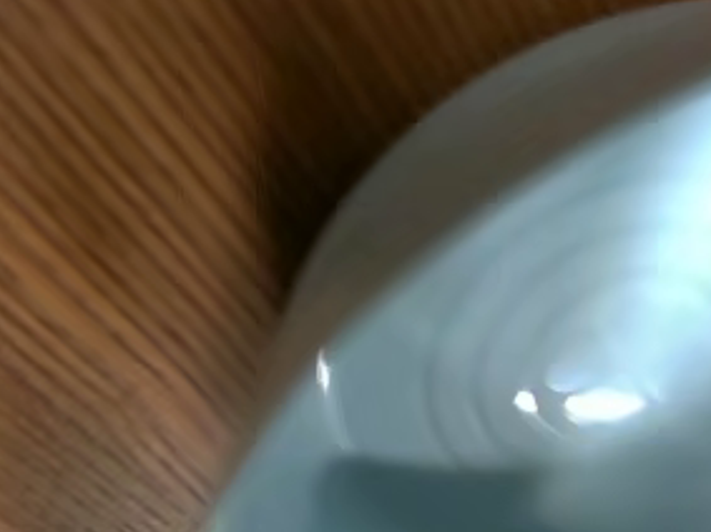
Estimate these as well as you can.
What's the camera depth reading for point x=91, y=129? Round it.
10 centimeters
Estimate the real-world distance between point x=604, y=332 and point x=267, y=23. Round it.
6 centimeters
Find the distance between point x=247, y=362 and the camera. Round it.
11 centimeters
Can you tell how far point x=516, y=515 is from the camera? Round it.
12 centimeters
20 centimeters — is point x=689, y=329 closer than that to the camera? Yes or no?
yes
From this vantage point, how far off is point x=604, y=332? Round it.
11 centimeters
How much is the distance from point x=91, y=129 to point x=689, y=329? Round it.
8 centimeters
